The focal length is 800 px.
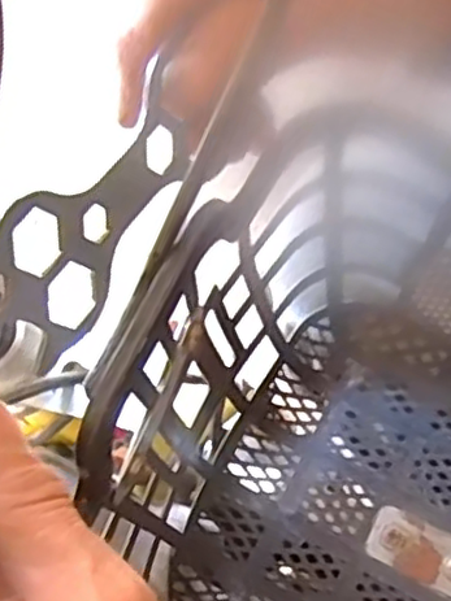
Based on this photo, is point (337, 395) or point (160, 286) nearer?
point (160, 286)

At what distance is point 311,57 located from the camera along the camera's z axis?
244 mm

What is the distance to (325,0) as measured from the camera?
23.3 cm

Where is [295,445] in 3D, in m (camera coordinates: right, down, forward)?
(0.030, 0.063, 0.344)

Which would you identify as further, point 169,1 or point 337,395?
point 337,395

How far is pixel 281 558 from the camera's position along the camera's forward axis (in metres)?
0.333

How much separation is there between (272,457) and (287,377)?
3.6cm

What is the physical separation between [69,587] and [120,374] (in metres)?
0.057

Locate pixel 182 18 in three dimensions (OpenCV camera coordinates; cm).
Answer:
(-1.1, -7.3, 21.6)

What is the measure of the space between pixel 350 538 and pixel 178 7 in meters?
0.220

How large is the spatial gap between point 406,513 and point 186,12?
0.224 meters

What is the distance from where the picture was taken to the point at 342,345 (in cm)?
36.2

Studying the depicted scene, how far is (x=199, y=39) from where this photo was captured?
0.217 m

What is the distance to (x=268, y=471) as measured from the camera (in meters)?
0.339

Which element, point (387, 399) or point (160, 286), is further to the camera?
point (387, 399)

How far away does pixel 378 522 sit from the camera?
0.334m

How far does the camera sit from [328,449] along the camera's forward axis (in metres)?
0.344

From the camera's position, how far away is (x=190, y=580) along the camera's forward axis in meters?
0.327

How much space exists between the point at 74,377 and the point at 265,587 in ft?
0.444

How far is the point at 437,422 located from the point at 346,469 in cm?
4.7

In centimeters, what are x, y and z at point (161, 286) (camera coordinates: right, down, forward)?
(-1.7, -0.4, 21.3)
